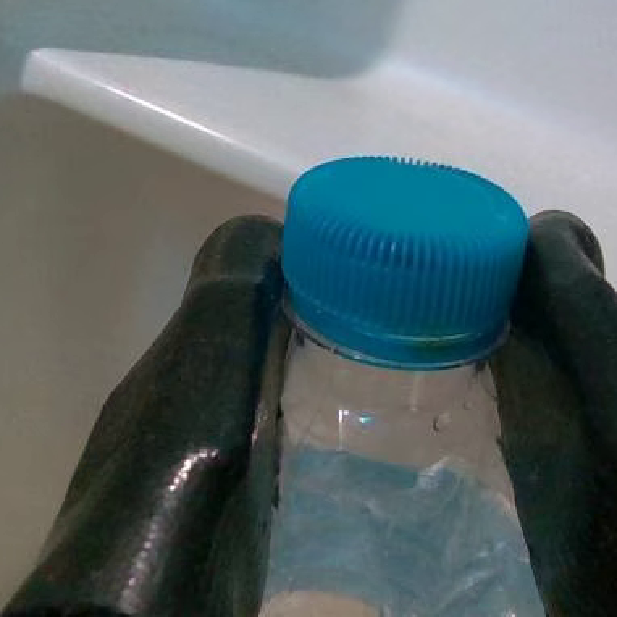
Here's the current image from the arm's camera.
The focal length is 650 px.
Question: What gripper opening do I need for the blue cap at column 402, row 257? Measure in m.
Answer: About 0.028 meters

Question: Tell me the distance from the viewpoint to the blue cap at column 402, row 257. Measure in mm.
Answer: About 69 millimeters

